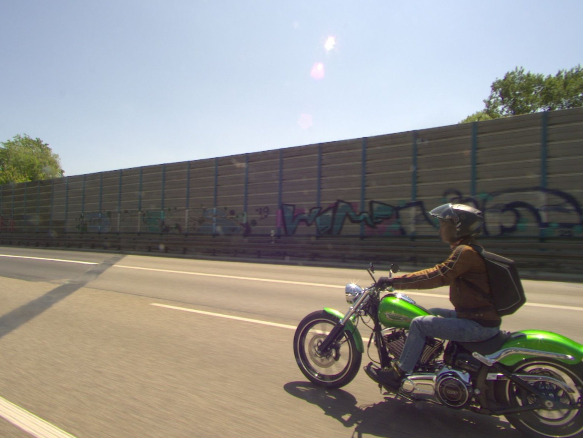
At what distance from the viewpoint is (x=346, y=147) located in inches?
620

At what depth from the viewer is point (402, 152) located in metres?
14.6

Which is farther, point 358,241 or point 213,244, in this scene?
point 213,244

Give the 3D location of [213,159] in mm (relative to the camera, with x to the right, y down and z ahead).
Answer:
(-4169, -3024, 19477)

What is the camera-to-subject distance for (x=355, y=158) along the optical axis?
50.9 ft

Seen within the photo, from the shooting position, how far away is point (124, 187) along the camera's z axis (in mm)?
23069

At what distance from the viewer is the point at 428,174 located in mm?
14078

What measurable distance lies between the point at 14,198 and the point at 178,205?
19.4 metres

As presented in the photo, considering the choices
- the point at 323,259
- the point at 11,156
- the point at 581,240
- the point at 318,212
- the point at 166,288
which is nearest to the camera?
the point at 166,288

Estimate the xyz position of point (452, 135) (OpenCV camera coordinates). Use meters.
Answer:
(5.84, -2.90, 13.71)

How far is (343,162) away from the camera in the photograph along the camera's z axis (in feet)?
51.8

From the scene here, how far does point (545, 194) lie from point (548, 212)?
55cm

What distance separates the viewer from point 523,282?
2.60m

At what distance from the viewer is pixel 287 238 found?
17010mm

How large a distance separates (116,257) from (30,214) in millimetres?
17851

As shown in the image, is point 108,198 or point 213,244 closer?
point 213,244

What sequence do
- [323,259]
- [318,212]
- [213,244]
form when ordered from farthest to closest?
[213,244] → [318,212] → [323,259]

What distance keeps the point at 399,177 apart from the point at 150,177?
14701 millimetres

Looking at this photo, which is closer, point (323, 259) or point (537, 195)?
point (537, 195)

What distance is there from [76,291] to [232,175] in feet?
37.6

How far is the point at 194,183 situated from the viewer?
20.1 meters

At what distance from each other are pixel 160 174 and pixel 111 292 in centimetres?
1447

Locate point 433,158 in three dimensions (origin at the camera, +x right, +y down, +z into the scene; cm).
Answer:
(527, -218, 1400)
